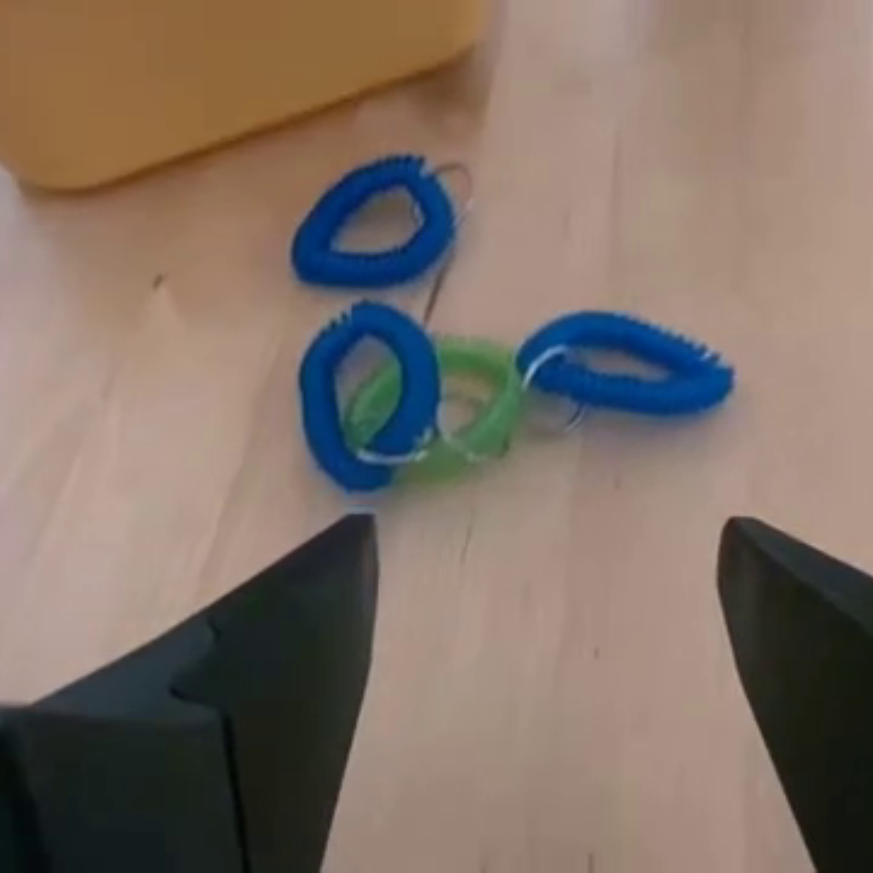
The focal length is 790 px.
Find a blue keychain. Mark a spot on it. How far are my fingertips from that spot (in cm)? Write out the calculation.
Where the fingertips would meet: at (550, 571), depth ≈ 10.9 cm
Blue keychain: at (333, 267), depth ≈ 24.5 cm
Forward = object depth − fingertip depth = 24.5 − 10.9 = 13.6 cm
Right of the fingertips ≈ -5.4 cm
Down from the fingertips ≈ -7.1 cm
Straight-line distance = √(forward² + right² + down²) = √(13.6² + (-5.4)² + (-7.1)²) = 16.3 cm
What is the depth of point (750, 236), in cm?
26.0
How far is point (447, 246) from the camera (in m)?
0.25
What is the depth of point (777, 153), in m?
0.28
